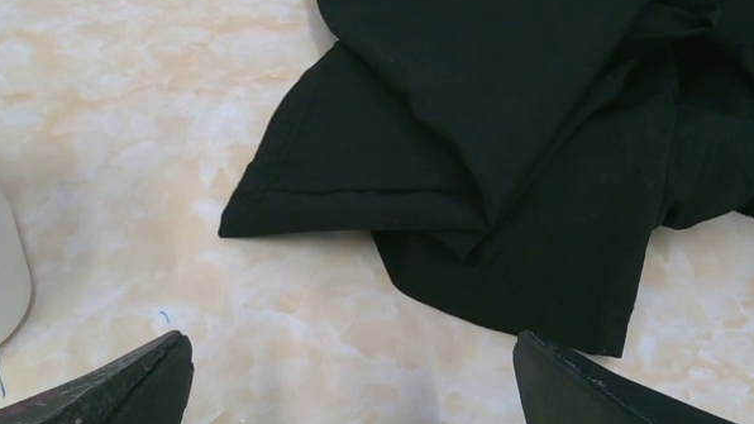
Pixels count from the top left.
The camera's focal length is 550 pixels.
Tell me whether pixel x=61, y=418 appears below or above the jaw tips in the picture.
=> Below.
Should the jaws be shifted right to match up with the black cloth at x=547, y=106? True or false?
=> True.
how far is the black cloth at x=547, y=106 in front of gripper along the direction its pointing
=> ~0.103 m.
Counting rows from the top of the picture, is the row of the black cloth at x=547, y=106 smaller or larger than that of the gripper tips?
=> Smaller.
